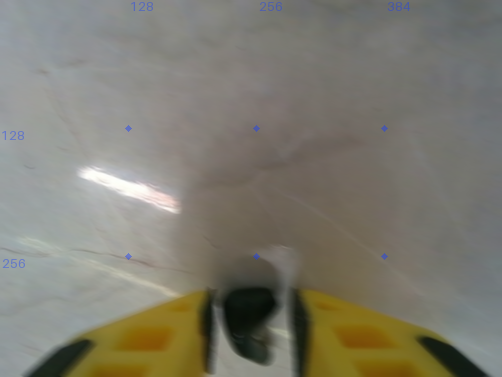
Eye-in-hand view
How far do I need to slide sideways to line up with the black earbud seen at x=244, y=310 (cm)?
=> left by 0.2cm
